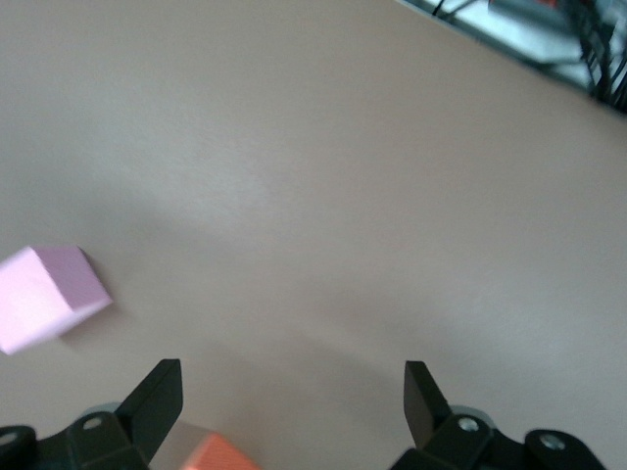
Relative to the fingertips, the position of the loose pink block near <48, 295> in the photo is higher.
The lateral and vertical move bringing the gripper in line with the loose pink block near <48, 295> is 8 inches to the left and 0 inches up.
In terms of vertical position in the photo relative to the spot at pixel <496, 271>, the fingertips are further down.
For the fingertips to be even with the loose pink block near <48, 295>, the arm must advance 5 inches.
